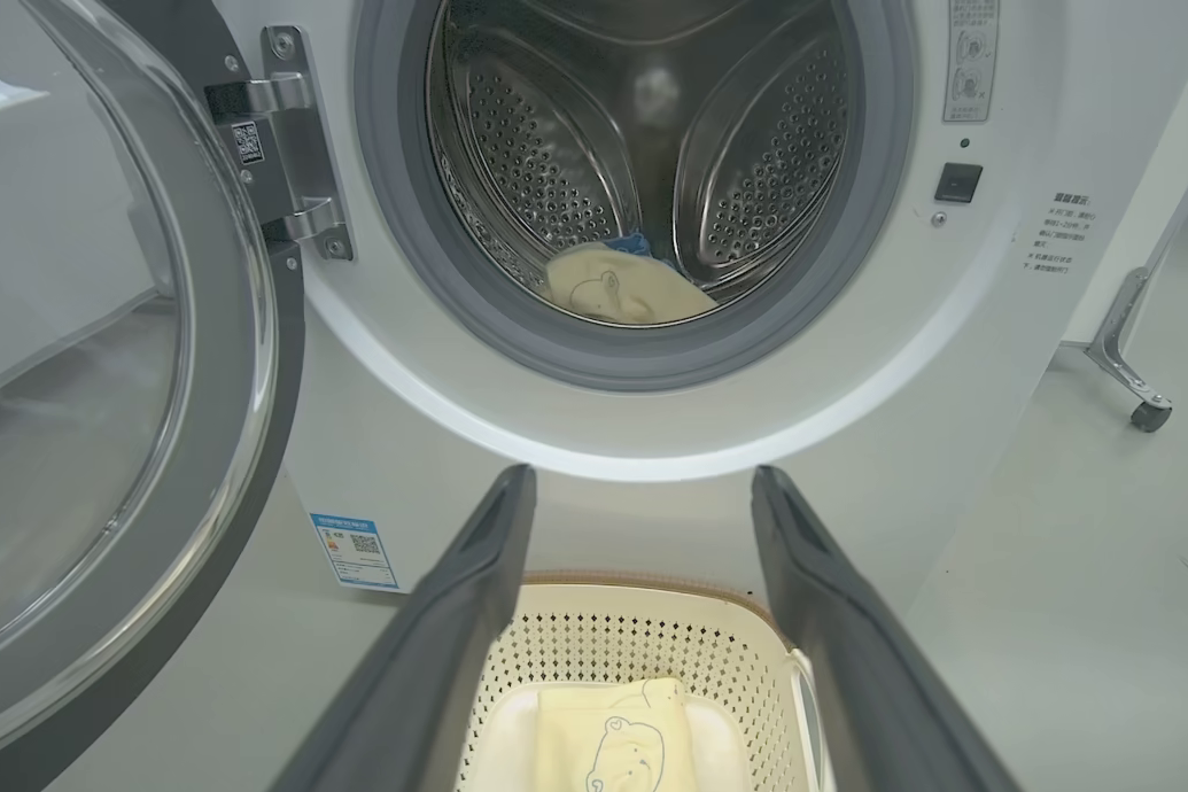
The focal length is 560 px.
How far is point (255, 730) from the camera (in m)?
0.488
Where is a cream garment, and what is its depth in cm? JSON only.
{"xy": [615, 759], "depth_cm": 43.9}
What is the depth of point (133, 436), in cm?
27.8
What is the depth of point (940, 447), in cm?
40.9
